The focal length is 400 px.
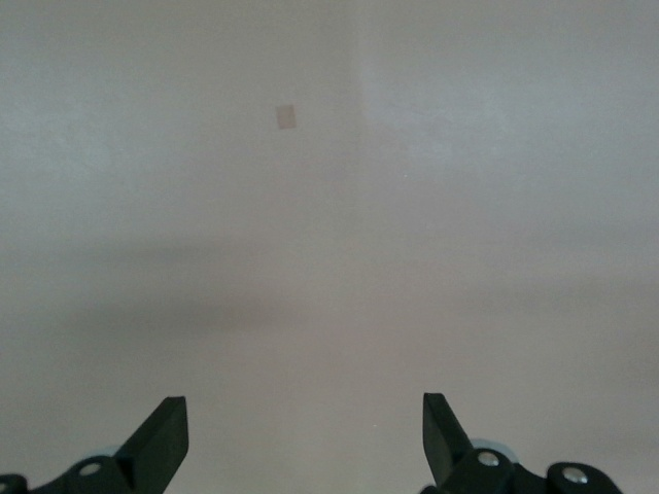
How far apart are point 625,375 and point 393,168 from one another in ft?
1.60

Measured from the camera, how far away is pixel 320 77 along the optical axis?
20.37 inches

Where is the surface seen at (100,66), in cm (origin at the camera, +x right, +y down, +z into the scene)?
(-29.7, -23.7, 50.5)

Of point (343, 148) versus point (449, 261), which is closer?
point (343, 148)

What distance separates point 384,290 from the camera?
57.6 cm

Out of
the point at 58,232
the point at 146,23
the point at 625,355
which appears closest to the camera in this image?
the point at 146,23

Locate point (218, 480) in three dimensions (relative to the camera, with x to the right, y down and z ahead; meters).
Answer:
(-0.180, 0.362, 0.626)

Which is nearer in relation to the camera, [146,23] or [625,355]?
[146,23]

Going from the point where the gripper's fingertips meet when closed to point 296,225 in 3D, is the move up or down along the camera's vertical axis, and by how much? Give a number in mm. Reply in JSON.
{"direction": "up", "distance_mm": 98}

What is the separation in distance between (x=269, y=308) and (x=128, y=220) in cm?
22.8

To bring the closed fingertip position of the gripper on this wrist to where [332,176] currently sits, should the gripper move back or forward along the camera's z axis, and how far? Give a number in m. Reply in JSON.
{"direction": "forward", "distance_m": 0.378}

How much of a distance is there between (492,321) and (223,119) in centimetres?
47.6

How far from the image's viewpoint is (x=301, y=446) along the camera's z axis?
62.0 cm

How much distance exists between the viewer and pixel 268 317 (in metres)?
0.58

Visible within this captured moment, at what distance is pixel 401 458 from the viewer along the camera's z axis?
0.63m

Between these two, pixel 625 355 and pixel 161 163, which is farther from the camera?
pixel 625 355

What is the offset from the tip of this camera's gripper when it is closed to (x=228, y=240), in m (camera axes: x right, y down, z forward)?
(-0.135, -0.078, 0.389)

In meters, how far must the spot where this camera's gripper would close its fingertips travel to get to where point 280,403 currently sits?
0.48

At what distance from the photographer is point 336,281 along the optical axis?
0.57m

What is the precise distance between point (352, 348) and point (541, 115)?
1.369 feet

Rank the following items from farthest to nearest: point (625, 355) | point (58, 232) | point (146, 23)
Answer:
point (625, 355) > point (58, 232) > point (146, 23)

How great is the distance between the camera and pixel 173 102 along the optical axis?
1.695 feet

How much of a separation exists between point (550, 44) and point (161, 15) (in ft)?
1.65

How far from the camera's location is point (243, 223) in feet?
1.80

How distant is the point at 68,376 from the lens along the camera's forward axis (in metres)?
0.58

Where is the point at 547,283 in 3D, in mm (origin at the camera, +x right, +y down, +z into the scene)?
(315, 47, 583)

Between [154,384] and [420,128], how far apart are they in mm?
531
